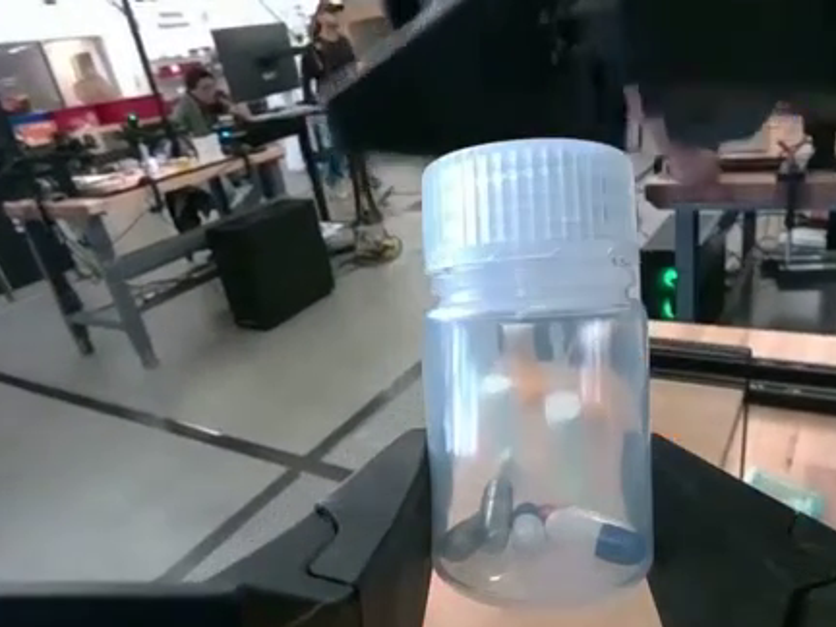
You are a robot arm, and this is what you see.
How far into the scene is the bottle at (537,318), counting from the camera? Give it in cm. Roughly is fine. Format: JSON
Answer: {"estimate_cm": 9}
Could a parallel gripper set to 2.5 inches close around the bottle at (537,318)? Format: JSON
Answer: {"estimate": true}
